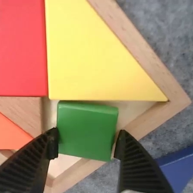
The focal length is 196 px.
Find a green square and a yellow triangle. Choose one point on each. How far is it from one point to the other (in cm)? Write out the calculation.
Green square: at (86, 122), depth ≈ 11.8 cm
Yellow triangle: at (92, 56), depth ≈ 10.8 cm
Gap in the image plane ≈ 3.7 cm
Depth gap = 11.8 - 10.8 = 1.0 cm
Total distance = √(gap in the image plane² + depth gap²) = √(3.7² + 1.0²) = 3.8 cm
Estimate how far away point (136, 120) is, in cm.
13.4
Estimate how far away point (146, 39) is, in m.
0.11
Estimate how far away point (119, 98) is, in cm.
11.8
